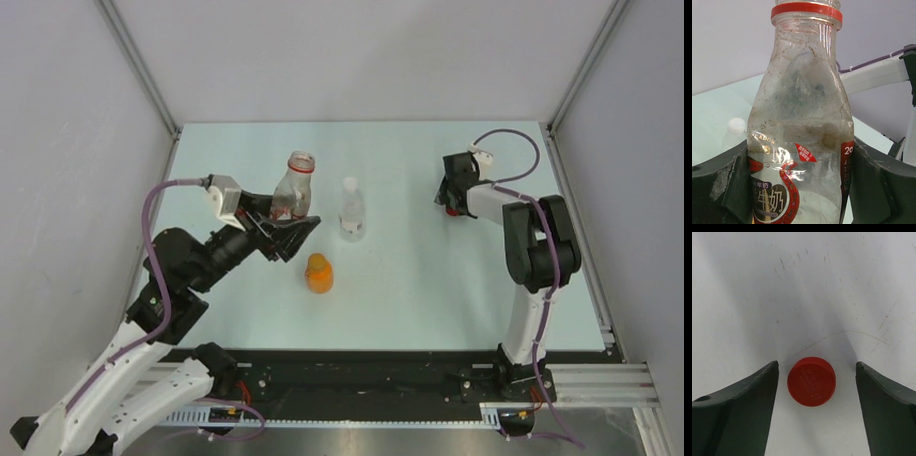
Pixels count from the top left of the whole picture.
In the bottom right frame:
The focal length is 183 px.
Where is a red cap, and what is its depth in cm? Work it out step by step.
Location: (811, 380)
Endpoints: (811, 356), (811, 406)
Size in the image = 406 − 356 = 50 px
Actual size ≈ 4.0 cm
Distance from the camera = focal length × actual size / size in the image = 183 × 4.0 / 50 = 14.6 cm
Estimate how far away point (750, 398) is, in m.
0.088
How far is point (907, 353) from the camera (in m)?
0.150
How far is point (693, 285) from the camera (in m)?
0.150
